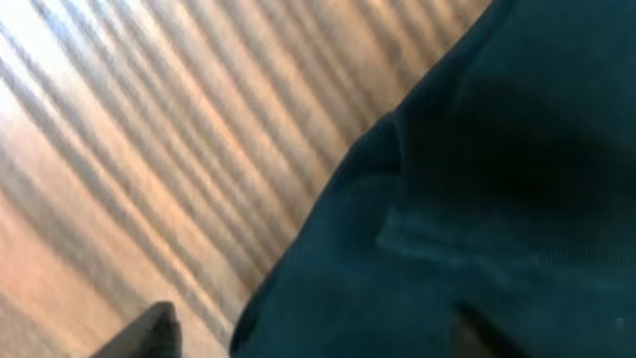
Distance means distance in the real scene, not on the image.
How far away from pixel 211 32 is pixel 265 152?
0.03m

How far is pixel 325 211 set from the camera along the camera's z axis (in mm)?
143

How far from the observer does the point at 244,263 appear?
154 mm

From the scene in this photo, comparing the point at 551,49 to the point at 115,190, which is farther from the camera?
the point at 115,190

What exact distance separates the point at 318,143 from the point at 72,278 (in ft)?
0.27

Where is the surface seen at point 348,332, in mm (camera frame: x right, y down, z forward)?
(8, 42, 159)

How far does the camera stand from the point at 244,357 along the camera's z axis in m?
0.17

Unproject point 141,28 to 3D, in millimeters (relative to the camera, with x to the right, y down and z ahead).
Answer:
(-40, -34, 125)

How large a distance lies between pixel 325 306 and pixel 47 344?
3.36 inches

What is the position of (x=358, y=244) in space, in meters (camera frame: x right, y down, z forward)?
(0.010, 0.016, 0.144)

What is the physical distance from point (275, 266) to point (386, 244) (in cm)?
3.1

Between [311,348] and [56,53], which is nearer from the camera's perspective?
[56,53]

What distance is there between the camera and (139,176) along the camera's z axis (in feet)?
0.47

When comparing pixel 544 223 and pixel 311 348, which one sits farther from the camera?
pixel 311 348

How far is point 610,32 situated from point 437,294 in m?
0.07

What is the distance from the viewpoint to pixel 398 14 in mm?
121

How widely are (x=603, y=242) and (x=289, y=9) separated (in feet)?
0.31

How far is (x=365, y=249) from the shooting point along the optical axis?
145 millimetres

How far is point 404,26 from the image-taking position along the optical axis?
0.12m

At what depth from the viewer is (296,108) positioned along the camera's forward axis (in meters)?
0.13

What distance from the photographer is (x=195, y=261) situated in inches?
6.08
